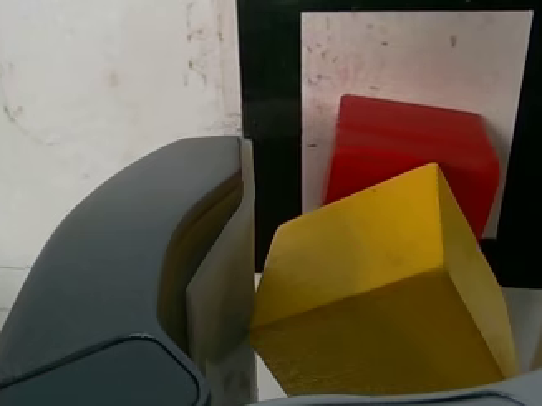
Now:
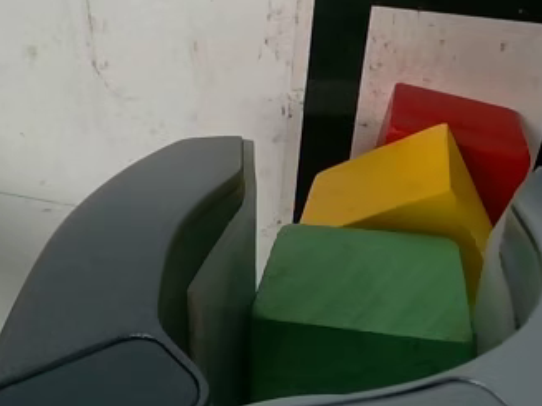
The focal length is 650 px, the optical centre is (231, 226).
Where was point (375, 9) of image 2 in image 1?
[305, 15]
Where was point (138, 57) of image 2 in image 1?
[53, 98]
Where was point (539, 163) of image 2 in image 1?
[511, 170]
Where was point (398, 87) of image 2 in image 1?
[344, 99]
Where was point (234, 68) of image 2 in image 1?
[160, 99]
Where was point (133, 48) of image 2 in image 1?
[46, 90]
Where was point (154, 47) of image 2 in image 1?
[69, 85]
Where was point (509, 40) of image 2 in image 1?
[460, 33]
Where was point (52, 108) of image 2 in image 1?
out of view
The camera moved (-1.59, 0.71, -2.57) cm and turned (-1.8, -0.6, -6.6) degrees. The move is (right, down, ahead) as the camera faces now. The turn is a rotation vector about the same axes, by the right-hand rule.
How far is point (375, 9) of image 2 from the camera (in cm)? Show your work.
Match in image 1: (305, 15)
Lens distortion: small
With the camera's turn undone = (305, 15) rotated by (1.8, 0.6, 6.6) degrees = (338, 2)
Disparity in x = 338 - 375 = -37 px
Pixels from centre = 338 - 231 = 107 px
Depth = (focal length * move right - pixels from centre * move ahead) / disparity = (650 * (-1.59) - 107 * (-2.57)) / (-37) = (-1033.5 - (-274.99)) / (-37) = -758.51 / (-37) = 20.5 cm
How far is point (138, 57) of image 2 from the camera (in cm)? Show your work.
Match in image 1: (53, 98)
Lens distortion: small
With the camera's turn undone = (53, 98) rotated by (1.8, 0.6, 6.6) degrees = (76, 58)
Disparity in x = 76 - 138 = -62 px
Pixels from centre = 76 - 231 = -155 px
Depth = (focal length * move right - pixels from centre * move ahead) / disparity = (650 * (-1.59) - (-155) * (-2.57)) / (-62) = (-1033.5 - 398.35) / (-62) = -1431.85 / (-62) = 23.1 cm
